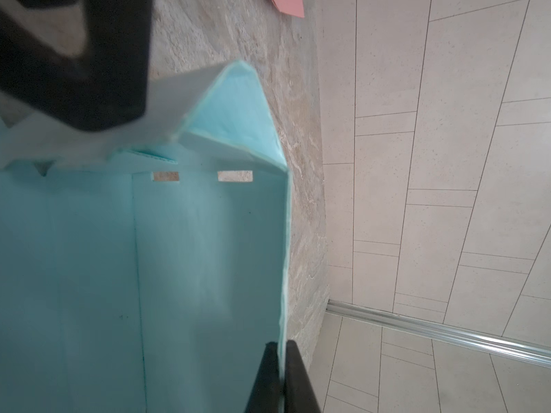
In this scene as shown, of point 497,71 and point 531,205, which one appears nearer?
point 497,71

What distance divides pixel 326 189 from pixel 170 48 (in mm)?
518

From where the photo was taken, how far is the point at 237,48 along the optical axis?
0.24 m

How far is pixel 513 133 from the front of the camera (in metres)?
0.45

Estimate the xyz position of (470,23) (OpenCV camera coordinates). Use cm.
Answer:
(33.1, -28.8, 41.4)

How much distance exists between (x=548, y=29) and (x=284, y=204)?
0.57m

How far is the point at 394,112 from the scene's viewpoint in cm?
50.6

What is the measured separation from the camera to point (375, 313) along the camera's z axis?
0.73 meters

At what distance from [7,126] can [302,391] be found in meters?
0.14

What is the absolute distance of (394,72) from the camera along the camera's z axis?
480 mm

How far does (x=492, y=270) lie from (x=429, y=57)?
0.48 meters

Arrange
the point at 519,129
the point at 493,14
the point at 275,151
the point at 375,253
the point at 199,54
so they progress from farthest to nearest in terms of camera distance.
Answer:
the point at 375,253 > the point at 519,129 > the point at 493,14 > the point at 199,54 > the point at 275,151

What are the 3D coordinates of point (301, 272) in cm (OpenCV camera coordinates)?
(5.2, 12.7, 46.2)

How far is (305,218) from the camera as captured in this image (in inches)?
18.45

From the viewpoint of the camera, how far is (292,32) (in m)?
0.36

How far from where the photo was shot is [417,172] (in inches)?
21.07

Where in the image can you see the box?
[190,250]

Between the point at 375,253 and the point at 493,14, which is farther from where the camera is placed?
the point at 375,253
